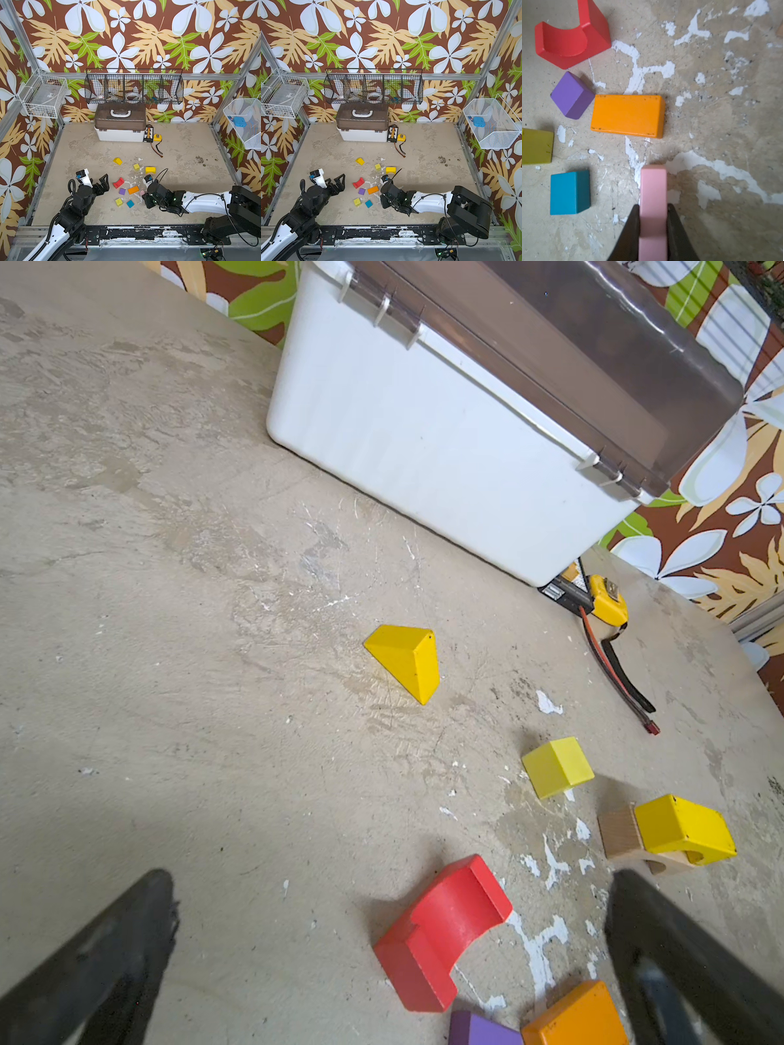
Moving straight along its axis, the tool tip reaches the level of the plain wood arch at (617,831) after 6.4 inches.
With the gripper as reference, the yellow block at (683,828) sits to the right.
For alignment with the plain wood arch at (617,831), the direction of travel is right.
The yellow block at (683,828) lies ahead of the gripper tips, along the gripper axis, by 5.5 inches.
